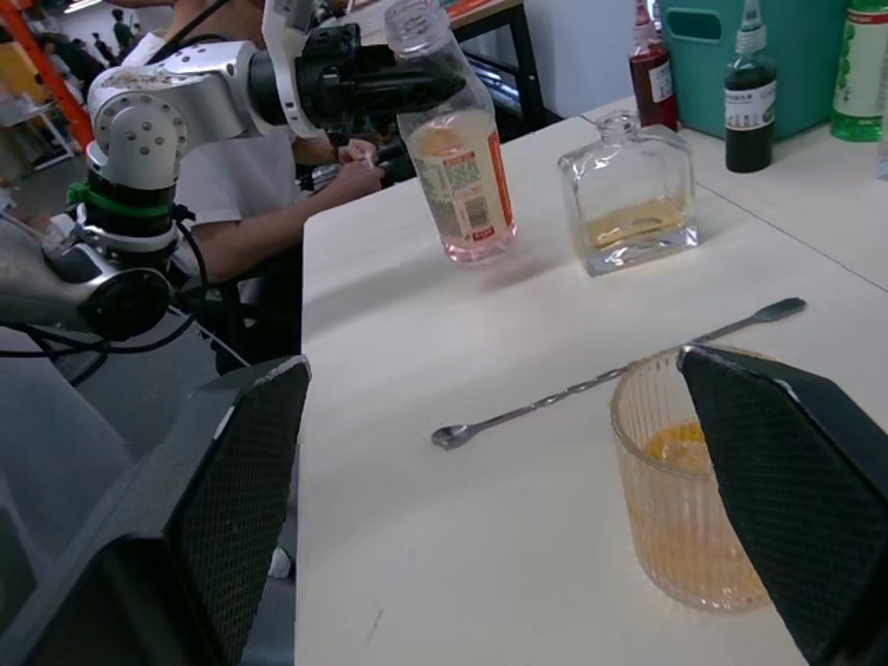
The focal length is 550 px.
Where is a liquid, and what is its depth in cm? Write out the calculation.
Location: (454, 149)
Edges: (429, 201), (504, 175)
Span in the image = sqrt((504 - 429)**2 + (201 - 175)**2) = 79 px
Physical span ~ 6.5 cm
Distance from the camera = focal length * physical span / span in the image = 550 * 6.5 / 79 = 45.3 cm
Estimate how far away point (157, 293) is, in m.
0.419
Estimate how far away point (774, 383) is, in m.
0.075
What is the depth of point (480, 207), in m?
0.450
